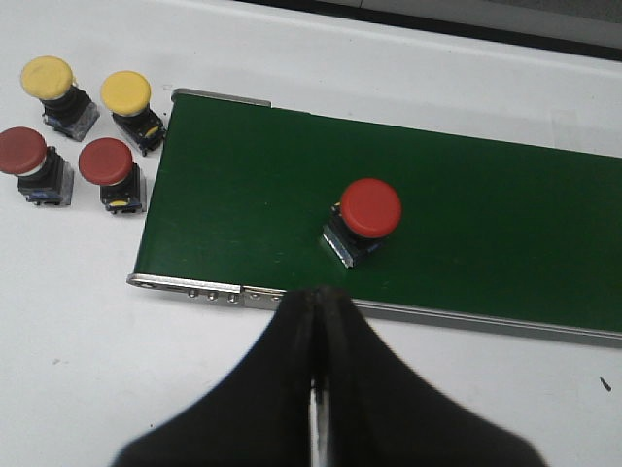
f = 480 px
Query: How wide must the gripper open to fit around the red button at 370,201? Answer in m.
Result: Approx. 0.039 m.
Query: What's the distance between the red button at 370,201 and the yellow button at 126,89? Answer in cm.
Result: Approx. 21.4 cm.
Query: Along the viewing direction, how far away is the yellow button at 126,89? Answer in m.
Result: Approx. 0.373 m.
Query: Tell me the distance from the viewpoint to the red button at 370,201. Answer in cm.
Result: Approx. 30.3 cm.
